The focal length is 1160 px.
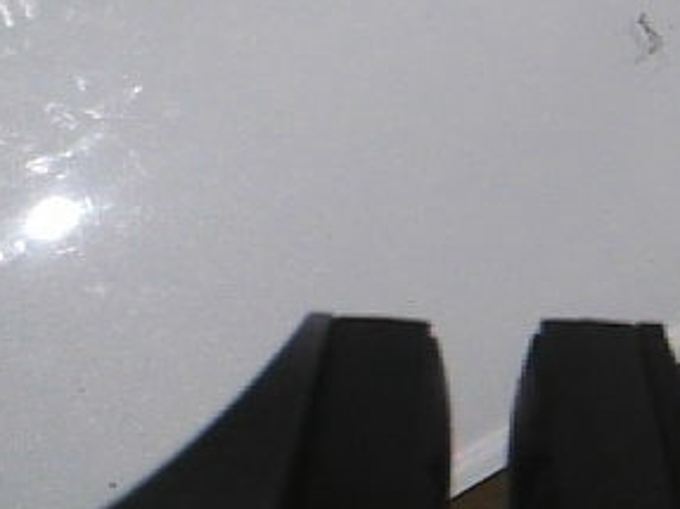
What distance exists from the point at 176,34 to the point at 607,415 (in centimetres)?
33.3

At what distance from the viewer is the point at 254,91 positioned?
0.394 m

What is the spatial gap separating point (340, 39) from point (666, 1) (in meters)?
0.116

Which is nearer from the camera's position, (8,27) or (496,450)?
(496,450)

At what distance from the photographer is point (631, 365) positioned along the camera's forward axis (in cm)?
10.4

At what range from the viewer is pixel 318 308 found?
0.360 metres

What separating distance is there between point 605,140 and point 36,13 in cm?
20.3

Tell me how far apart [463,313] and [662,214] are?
7.1cm

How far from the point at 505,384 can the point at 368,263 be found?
0.057m

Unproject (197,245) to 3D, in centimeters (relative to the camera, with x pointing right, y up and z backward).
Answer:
(-4.4, 0.3, -37.2)

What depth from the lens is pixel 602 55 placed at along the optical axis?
38.6cm

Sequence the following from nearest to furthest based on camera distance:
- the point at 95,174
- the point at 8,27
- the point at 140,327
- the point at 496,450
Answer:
the point at 496,450
the point at 140,327
the point at 95,174
the point at 8,27

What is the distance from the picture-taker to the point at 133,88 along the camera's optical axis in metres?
0.399

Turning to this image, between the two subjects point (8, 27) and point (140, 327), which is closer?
point (140, 327)

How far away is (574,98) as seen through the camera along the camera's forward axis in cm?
38.0

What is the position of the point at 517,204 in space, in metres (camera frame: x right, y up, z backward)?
(0.056, 0.015, -0.366)

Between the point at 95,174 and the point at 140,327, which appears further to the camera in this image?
the point at 95,174

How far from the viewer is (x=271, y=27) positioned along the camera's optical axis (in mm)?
404

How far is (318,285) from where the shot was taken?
1.189ft

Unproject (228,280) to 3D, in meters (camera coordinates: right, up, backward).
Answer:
(-0.034, -0.008, -0.366)

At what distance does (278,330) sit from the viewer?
35.8 cm

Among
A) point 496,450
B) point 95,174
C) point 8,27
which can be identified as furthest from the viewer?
point 8,27

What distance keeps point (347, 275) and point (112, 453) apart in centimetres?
8.3
